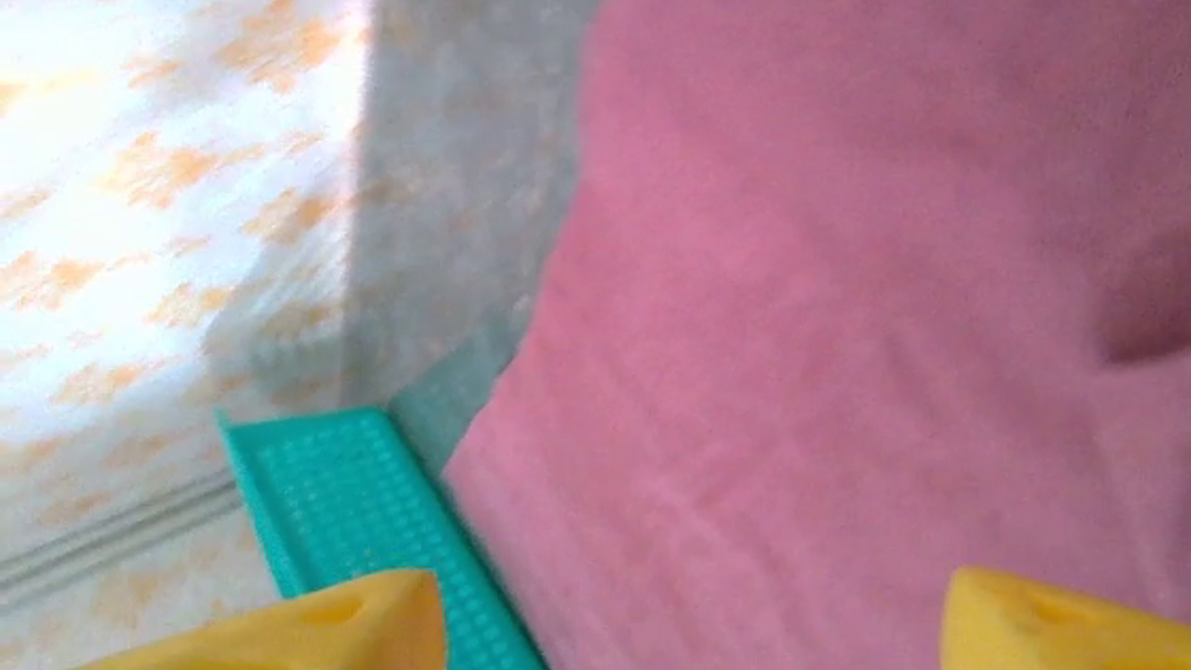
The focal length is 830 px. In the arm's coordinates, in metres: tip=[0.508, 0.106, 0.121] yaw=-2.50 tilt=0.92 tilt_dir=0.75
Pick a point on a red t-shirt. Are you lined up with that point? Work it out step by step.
Red t-shirt: at (851, 262)
Going straight down, the gripper lands at: (1133, 325)
Gap right in the picture ≈ -0.062 m
Gap up in the picture ≈ -0.014 m, after correcting for the viewing angle (in raw pixels, the point is above the landing spot)
Picture right, in the arm's axes = (cos(yaw), sin(yaw)) = (cos(-2.50), sin(-2.50)) = (-0.801, -0.598)
Picture up, in the arm's axes = (-sin(yaw), cos(yaw)) = (0.598, -0.801)
Move = gap right * picture right + gap up * picture up = -0.062 * (-0.801, -0.598) + (-0.014) * (0.598, -0.801) = (0.041, 0.048) m
Goal = tip + move = (0.508, 0.106) + (0.041, 0.048) = (0.549, 0.154) m
Length of the move = sqrt(0.041^2 + 0.048^2) = 0.063 m
Lined up (within 0.02 m)? 0.063 >= 0.02, so no
